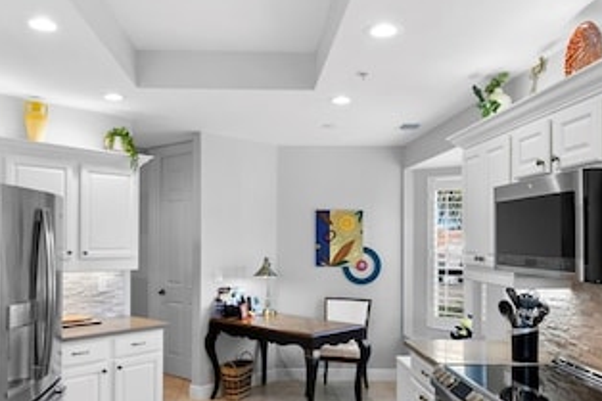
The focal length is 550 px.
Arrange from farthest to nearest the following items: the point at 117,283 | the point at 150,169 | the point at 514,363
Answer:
the point at 150,169, the point at 117,283, the point at 514,363

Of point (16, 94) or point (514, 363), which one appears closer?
point (514, 363)

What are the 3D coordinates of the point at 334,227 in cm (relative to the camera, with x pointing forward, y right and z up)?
(593, 35, -30)

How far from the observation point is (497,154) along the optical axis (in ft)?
10.2

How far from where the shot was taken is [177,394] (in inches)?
201

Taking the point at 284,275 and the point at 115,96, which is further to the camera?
the point at 284,275

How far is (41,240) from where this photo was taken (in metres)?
2.63

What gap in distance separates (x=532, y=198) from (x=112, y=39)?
232cm

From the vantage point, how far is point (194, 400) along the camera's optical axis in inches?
195

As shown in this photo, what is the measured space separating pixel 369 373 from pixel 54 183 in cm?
372

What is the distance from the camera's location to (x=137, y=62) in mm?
3615

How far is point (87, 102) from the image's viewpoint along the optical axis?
4.02 m

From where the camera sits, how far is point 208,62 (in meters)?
3.68

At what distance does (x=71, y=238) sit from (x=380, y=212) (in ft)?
10.7

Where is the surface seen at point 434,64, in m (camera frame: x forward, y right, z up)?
(3.21, 0.75, 0.76)

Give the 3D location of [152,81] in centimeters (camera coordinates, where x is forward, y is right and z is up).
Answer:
(364, -100, 79)

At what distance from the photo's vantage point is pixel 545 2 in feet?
7.98

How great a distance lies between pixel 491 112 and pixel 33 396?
2.93 meters

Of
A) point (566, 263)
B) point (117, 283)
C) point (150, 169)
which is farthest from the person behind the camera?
point (150, 169)

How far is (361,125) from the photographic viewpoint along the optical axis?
4.90 meters

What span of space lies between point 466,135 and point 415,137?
2.13 m

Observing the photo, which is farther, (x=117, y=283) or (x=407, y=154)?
(x=407, y=154)

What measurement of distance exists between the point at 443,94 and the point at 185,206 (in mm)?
2728
